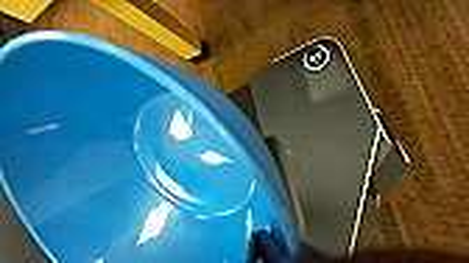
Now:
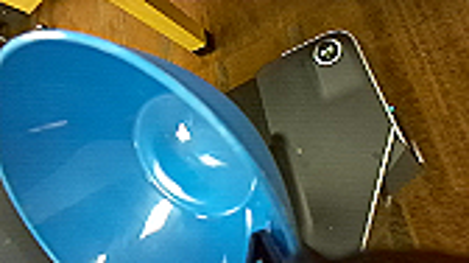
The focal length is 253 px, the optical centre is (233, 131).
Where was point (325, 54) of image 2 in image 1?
[314, 60]
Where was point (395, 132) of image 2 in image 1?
[380, 134]
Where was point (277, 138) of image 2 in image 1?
[270, 140]
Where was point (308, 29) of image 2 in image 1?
[300, 37]
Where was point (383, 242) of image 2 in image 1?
[376, 241]
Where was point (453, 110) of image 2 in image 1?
[438, 113]
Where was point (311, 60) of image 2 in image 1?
[300, 65]
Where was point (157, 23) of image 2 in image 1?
[153, 32]
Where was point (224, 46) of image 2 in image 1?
[219, 54]
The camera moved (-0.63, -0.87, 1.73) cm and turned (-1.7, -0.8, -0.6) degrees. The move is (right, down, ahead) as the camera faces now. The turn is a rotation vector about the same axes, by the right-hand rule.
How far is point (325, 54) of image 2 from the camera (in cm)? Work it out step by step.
Match in image 1: (314, 60)
Lens distortion: small
With the camera's turn undone = (314, 60) rotated by (1.7, 0.8, 0.6) degrees = (319, 52)
Disparity in x = 319 - 325 = -6 px, too small to triangulate
Depth: about 51.5 cm
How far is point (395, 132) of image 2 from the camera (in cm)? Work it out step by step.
Match in image 1: (380, 134)
Lens distortion: small
With the camera's turn undone = (380, 134) rotated by (1.7, 0.8, 0.6) degrees = (385, 128)
Disparity in x = 385 - 395 = -10 px
Pixels from centre = 385 - 233 = 152 px
Depth = (focal length * move right - pixels from centre * move ahead) / disparity = (253 * (-0.63) - 152 * 1.73) / (-10) = (-159.39 - 262.96) / (-10) = -422.35 / (-10) = 42.2 cm
